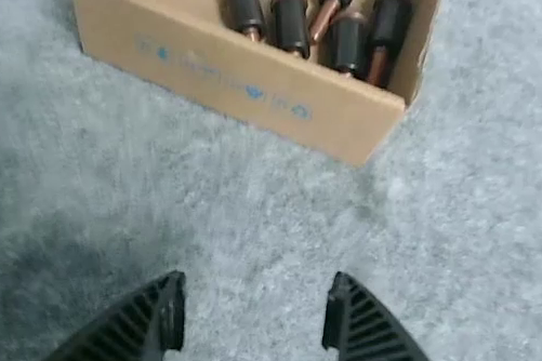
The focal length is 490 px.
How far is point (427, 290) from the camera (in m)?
0.216
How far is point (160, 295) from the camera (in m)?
0.117
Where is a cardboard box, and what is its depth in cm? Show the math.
Pixel: (221, 68)
Edges: (82, 49), (426, 49)
Size in pixels = 426 − 82 = 344 px
Actual size ≈ 16.3 cm
Depth = focal length × actual size ÷ size in pixels = 490 × 16.3 ÷ 344 = 23.2 cm
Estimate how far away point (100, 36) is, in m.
0.232
